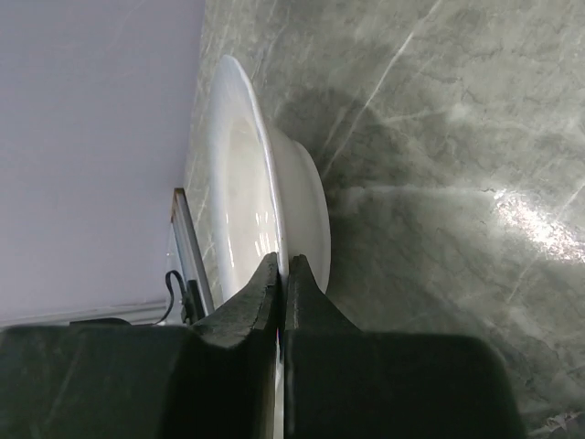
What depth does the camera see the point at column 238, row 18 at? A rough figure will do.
It's about 33 cm away.
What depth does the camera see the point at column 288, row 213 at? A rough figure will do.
It's about 13 cm away.
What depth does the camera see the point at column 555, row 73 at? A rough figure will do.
It's about 10 cm away.
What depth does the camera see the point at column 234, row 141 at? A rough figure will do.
It's about 23 cm away.
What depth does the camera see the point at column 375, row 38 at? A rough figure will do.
It's about 16 cm away.
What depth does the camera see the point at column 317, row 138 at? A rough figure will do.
It's about 21 cm away.
